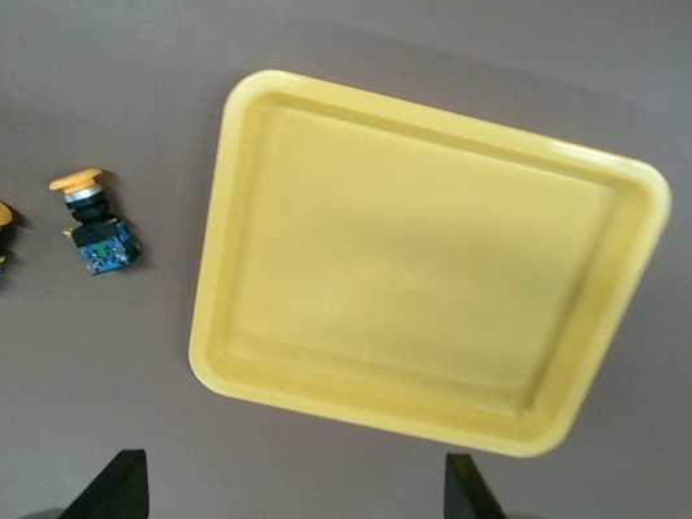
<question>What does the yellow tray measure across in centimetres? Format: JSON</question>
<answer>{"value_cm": 33}</answer>
